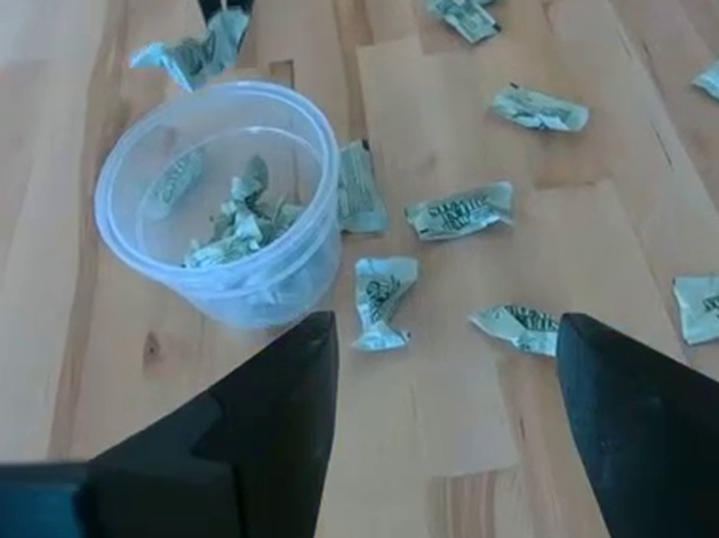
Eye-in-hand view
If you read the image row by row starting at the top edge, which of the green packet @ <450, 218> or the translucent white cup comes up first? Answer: the translucent white cup
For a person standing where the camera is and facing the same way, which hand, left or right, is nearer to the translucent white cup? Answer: left
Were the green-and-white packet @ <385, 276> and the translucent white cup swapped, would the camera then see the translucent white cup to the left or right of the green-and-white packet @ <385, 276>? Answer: right
